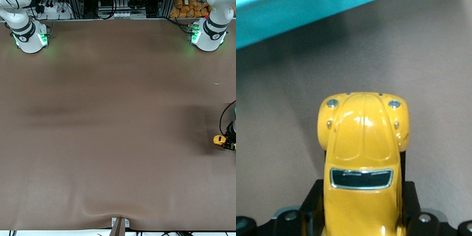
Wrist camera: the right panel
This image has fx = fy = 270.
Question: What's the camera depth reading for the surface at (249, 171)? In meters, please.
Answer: 0.221 metres

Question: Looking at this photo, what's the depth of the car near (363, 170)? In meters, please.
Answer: 0.133 metres

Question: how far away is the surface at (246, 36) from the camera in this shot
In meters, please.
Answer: 0.169 metres

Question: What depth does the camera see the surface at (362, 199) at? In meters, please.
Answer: 0.131 metres

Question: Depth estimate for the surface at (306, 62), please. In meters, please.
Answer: 0.203 metres

